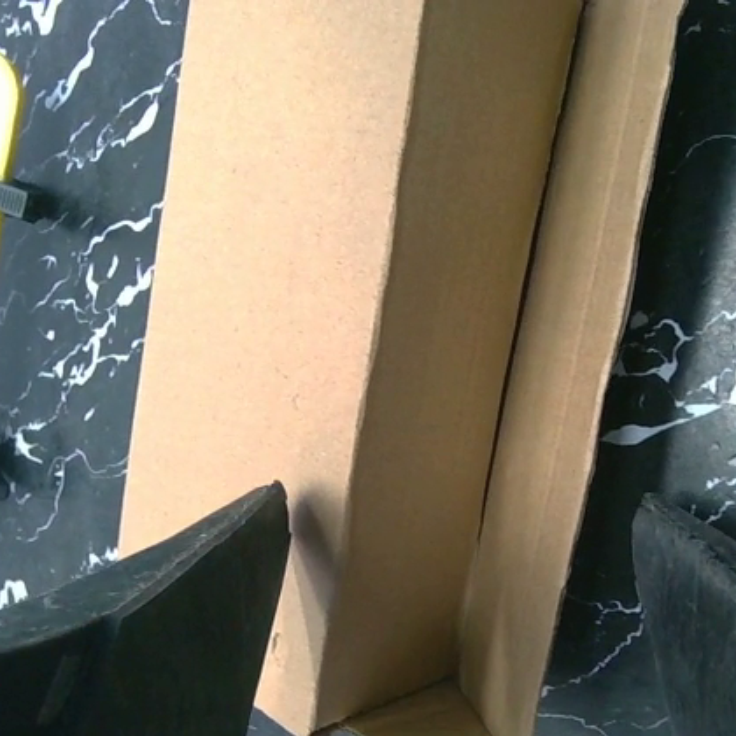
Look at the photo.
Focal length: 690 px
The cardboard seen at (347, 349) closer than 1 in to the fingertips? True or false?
False.
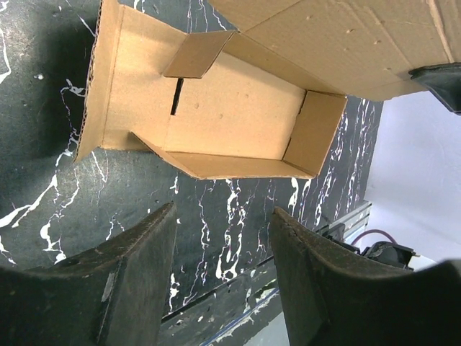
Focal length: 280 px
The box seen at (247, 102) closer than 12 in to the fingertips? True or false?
True.
